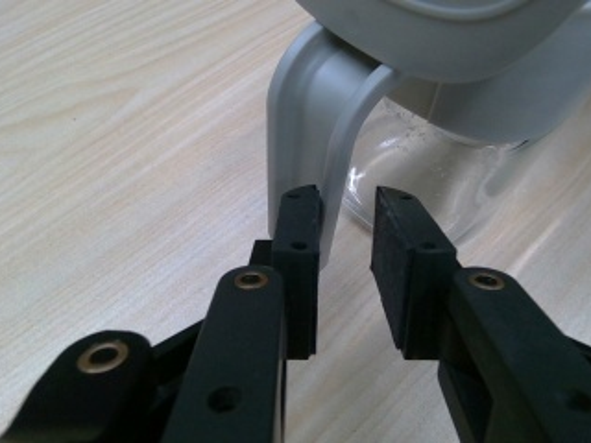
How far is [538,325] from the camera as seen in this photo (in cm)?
6.1

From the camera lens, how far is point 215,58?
225mm

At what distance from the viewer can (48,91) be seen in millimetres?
211

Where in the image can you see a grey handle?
[307, 119]

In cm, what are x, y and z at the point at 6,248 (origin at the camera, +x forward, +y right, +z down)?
(16.3, -11.3, 1.0)

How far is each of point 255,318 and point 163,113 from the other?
0.16m

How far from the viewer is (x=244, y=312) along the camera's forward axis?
6.7cm

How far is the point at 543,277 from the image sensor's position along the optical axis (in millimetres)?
151

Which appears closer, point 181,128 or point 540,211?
point 540,211

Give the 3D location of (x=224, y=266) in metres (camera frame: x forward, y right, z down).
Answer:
(0.157, -0.027, 0.017)

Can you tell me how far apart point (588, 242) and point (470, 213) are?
0.163 feet

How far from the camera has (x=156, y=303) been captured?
0.490ft

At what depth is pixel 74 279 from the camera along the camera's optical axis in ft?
0.51

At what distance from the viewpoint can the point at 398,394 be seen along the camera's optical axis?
13.0 centimetres

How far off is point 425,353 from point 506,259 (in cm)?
9.3

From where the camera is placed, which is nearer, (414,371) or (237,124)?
(414,371)

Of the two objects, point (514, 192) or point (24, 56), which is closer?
point (514, 192)

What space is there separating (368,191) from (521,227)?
0.07 meters
